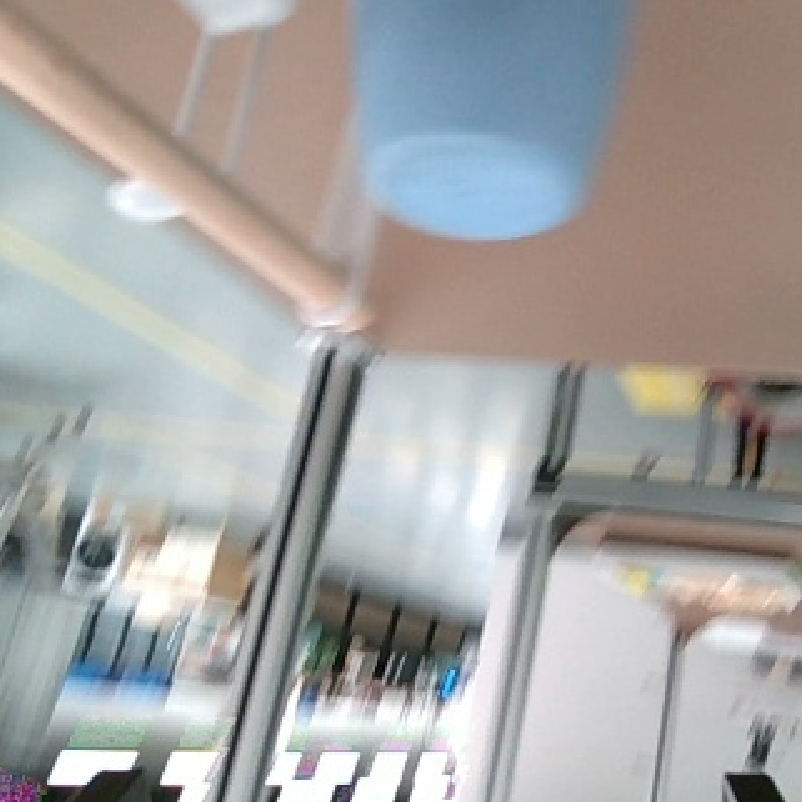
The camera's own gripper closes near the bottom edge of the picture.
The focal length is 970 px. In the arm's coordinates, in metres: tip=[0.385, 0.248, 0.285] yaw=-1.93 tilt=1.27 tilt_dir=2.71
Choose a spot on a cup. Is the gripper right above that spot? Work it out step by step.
Cup: pixel (490, 18)
Spot straight below the gripper: above the picture
Offset right in the picture ≈ -0.024 m
Offset up in the picture ≈ -0.025 m
Picture right, in the arm's axes = (cos(yaw), sin(yaw)) = (cos(-1.93), sin(-1.93)) = (-0.352, -0.936)
Picture up, in the arm's axes = (-sin(yaw), cos(yaw)) = (0.936, -0.352)
Move = offset right × picture right + offset up × picture up = -0.024 × (-0.352, -0.936) + (-0.025) × (0.936, -0.352) = (-0.015, 0.031) m
Goal = tip + move = (0.385, 0.248) + (-0.015, 0.031) = (0.370, 0.279) m
Distance to move = √((-0.015)² + 0.031²) = 0.034 m
Lined up (within 0.02 m)? 0.034 ≥ 0.02, so no
